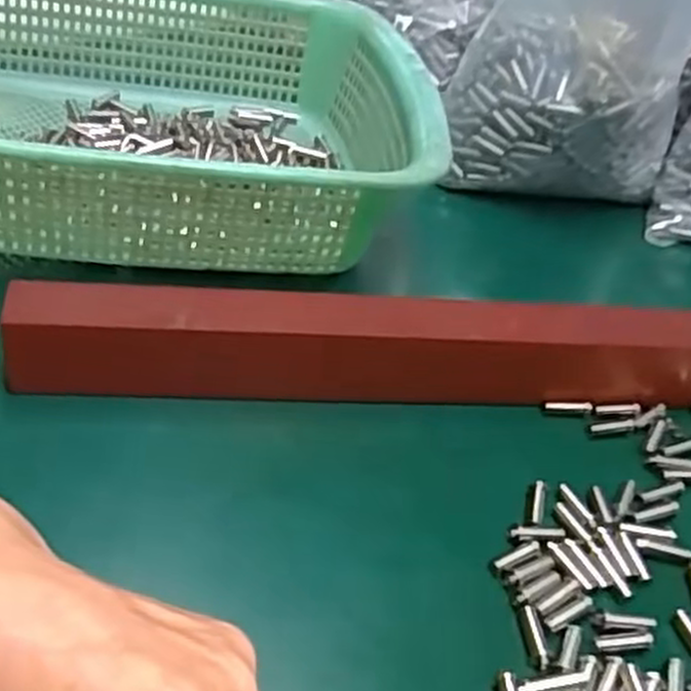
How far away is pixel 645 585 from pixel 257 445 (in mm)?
151

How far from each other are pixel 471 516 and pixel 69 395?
16.6 centimetres

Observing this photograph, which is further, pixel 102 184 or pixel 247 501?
pixel 102 184

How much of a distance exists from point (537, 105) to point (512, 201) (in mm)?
68

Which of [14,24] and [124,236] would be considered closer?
[124,236]

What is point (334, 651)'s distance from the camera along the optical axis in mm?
264

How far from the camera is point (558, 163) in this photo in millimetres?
482

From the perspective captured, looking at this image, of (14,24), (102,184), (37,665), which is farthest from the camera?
(14,24)

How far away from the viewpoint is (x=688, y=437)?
1.189 feet

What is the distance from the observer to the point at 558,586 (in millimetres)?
290

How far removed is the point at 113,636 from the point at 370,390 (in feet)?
0.605

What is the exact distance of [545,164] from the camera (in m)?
0.484

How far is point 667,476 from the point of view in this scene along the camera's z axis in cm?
34.4

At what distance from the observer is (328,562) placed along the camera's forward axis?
291 mm

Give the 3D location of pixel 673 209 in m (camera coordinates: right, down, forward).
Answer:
(0.192, -0.080, 0.504)

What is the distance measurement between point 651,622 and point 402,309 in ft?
0.478

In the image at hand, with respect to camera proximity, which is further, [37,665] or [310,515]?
[310,515]

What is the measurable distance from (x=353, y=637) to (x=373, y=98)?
309 millimetres

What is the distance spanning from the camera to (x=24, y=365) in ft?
1.007

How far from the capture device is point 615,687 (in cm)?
26.4

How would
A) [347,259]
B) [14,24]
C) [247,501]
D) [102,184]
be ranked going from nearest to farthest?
1. [247,501]
2. [102,184]
3. [347,259]
4. [14,24]

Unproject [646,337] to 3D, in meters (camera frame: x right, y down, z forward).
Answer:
(0.125, -0.003, 0.356)

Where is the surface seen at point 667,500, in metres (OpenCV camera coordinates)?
(0.126, 0.062, 0.334)
